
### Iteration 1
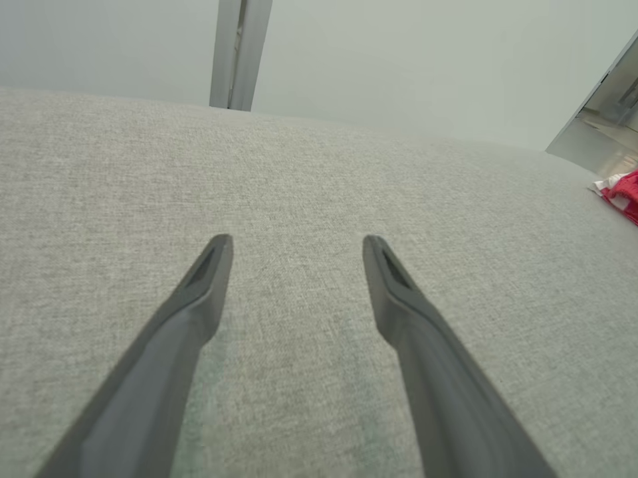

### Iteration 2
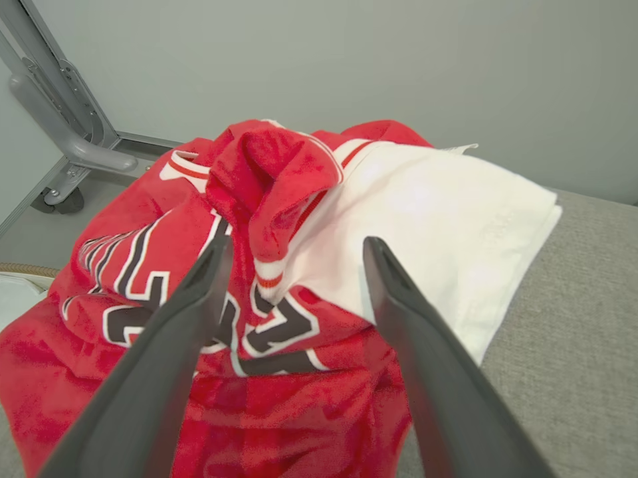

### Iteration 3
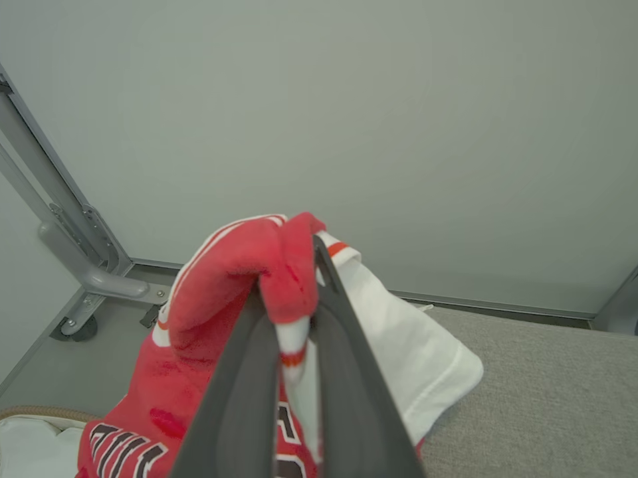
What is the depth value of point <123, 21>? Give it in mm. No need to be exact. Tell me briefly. Roughly 374 mm from the viewpoint.
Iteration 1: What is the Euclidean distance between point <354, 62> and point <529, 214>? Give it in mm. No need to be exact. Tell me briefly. Estimated: 458 mm.
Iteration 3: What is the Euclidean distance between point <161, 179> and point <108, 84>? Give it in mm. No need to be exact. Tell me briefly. 166 mm or so.
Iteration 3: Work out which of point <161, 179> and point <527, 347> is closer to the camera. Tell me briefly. Should be point <527, 347>.
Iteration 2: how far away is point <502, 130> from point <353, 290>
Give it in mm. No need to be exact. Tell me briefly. Looks like 445 mm.
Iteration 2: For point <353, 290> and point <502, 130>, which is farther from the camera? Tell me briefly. Probably point <502, 130>.
